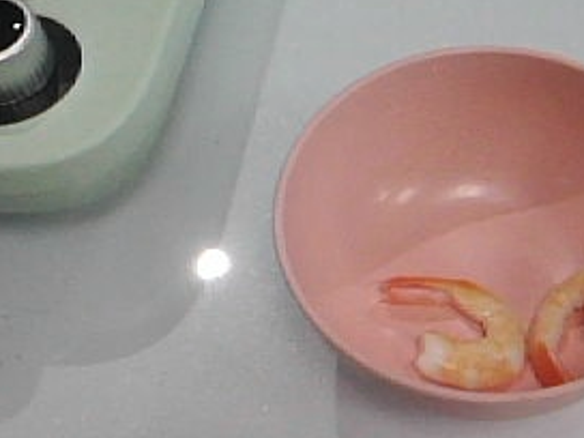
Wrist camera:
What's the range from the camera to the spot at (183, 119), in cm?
43.1cm.
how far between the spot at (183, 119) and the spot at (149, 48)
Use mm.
61mm.
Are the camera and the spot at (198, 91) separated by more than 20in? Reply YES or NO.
NO.
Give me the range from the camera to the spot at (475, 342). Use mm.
342mm.
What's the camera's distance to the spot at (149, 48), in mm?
374mm.
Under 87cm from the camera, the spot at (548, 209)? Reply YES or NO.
YES.
